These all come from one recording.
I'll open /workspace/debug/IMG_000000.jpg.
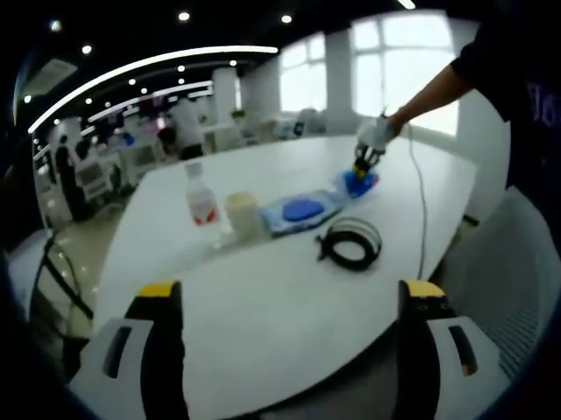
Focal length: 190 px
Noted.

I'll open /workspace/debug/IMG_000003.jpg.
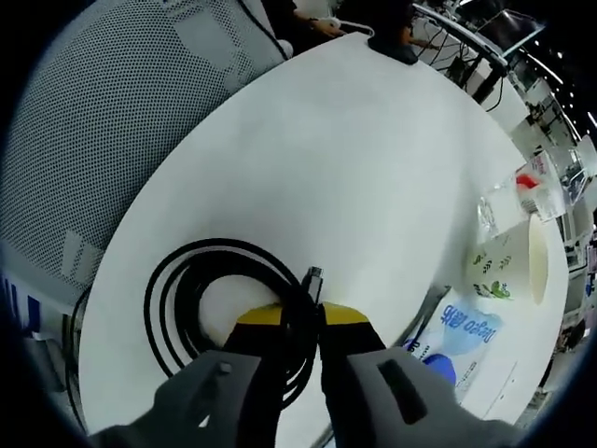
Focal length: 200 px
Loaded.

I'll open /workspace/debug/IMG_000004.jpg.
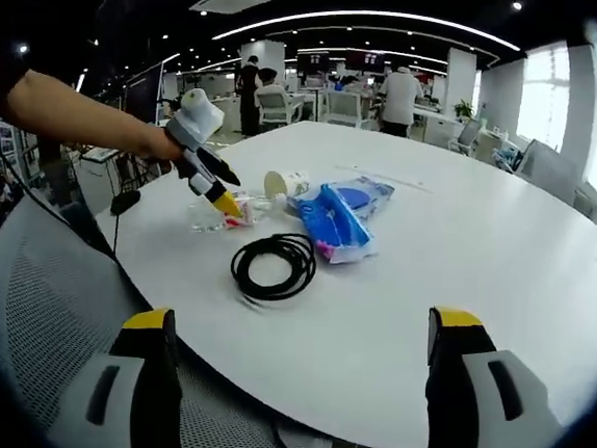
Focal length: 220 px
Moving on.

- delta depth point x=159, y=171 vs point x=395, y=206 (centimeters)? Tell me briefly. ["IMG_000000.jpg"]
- 41.3 cm, approximately.
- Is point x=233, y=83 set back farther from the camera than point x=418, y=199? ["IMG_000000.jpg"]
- yes
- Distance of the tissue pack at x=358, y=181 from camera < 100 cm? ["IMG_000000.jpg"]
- yes
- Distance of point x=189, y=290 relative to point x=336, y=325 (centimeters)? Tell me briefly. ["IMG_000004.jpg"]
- Roughly 19.8 cm.
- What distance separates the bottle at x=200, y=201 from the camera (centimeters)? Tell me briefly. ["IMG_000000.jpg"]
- Approximately 29.7 cm.
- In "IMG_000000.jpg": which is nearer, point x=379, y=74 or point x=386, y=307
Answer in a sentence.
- Point x=386, y=307 is in front.
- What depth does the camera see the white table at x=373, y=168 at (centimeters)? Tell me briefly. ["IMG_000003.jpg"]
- Approximately 15.9 cm.
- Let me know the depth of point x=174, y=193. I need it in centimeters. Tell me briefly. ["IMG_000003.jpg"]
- 14.1 cm or so.
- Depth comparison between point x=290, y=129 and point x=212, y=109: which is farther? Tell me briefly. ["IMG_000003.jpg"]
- Point x=212, y=109, I'd say.
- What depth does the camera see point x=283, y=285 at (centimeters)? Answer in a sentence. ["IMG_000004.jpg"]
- It's 27.3 cm away.
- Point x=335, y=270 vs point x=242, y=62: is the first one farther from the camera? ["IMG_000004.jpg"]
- no
